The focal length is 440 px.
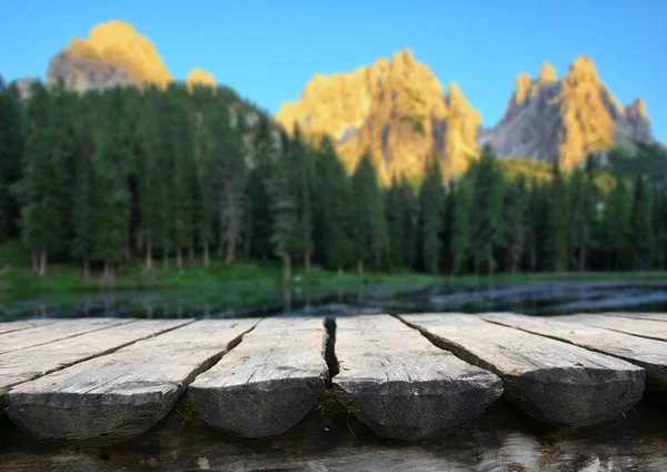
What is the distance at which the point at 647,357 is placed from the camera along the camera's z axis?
1693 millimetres

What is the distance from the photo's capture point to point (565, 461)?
1.52m

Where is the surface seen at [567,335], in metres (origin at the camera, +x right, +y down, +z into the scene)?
(1.27, 0.54, 2.40)

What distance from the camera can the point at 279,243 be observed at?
46125 mm

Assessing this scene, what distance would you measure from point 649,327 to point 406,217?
211 ft

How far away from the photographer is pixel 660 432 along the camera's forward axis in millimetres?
1591

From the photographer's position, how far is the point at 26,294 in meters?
29.2

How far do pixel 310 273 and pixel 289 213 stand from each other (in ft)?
22.7

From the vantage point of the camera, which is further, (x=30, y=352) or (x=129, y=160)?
(x=129, y=160)

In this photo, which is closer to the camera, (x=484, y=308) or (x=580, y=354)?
(x=580, y=354)

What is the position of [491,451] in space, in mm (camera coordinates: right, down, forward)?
(543, 737, 1524)

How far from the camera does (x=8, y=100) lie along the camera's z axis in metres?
56.2

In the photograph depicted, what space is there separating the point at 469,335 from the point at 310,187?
52627 mm

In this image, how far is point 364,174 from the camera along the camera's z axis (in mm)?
55250

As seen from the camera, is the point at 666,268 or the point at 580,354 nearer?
the point at 580,354

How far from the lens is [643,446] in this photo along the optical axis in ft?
5.10

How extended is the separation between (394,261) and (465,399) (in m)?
58.4

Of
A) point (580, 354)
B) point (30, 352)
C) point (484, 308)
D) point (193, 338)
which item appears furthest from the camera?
point (484, 308)

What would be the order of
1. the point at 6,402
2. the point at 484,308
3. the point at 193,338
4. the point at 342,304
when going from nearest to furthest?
1. the point at 6,402
2. the point at 193,338
3. the point at 484,308
4. the point at 342,304

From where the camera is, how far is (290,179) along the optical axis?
48.9m

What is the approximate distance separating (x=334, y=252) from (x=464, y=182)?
27379mm

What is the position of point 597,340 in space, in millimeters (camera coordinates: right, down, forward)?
(1320, 520, 2223)

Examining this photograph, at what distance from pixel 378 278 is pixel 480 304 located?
1180 inches
